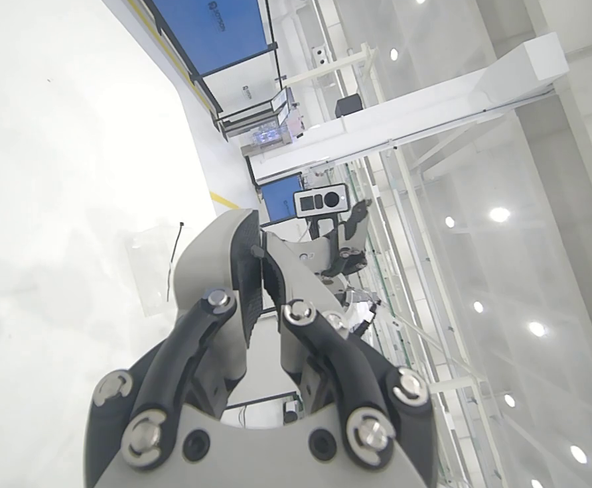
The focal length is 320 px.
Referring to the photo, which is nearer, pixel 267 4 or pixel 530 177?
pixel 267 4

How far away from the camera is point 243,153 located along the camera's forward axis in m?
4.52

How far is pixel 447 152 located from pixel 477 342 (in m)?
2.99

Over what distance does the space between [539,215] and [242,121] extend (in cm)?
362.3

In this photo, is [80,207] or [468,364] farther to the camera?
[468,364]

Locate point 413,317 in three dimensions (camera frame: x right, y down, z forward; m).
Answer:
(2.098, 1.334, 5.788)

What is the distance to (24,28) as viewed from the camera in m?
0.23

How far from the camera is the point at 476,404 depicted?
199.52 inches

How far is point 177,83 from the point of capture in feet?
7.71

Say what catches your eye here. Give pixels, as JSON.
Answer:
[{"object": "clear plastic sheet", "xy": [147, 277]}]

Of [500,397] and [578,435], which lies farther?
[500,397]

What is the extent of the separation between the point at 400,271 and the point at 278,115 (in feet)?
11.73

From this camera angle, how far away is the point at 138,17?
1861 mm

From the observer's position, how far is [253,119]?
3757 mm

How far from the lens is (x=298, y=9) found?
5387mm

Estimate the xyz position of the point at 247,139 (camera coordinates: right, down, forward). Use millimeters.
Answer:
(-744, -1609, 4458)

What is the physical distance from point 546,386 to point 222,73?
5409mm

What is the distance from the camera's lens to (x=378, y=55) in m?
5.21
